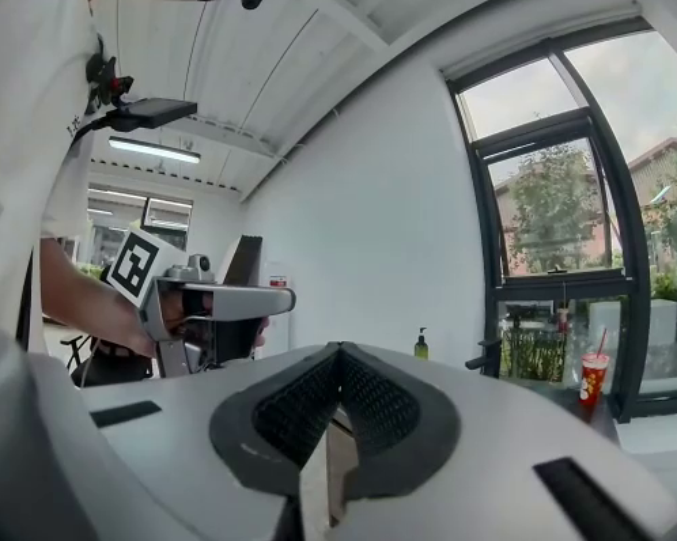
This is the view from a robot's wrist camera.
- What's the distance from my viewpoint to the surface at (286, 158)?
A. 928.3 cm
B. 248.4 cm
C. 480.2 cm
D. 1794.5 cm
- B
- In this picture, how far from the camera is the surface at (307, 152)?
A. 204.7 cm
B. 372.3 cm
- A
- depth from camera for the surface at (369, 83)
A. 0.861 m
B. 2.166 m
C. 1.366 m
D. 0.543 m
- C
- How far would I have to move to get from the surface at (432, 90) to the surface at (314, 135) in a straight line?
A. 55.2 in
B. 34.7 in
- A
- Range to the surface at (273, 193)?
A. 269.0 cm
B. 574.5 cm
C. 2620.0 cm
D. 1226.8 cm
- A
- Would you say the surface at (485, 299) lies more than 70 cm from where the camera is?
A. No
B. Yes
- B
